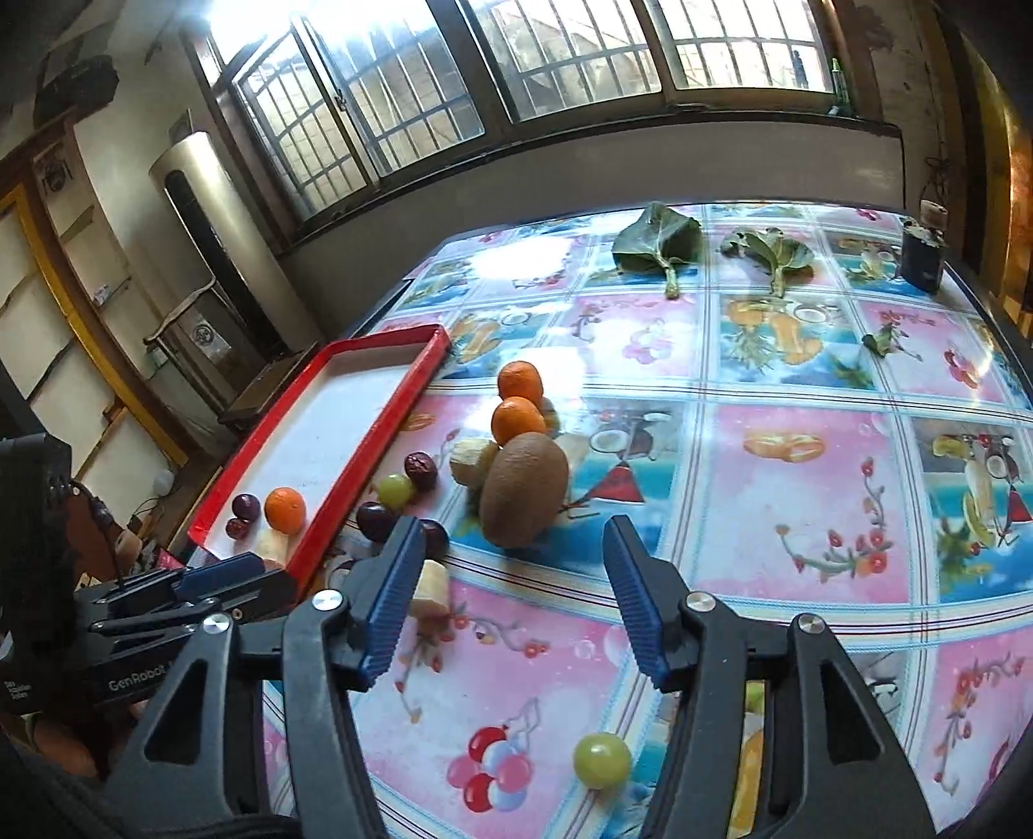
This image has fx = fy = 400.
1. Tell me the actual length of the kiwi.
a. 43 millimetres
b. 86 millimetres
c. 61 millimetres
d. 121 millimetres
c
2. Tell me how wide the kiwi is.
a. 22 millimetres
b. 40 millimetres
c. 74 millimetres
b
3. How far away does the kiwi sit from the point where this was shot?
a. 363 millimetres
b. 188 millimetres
b
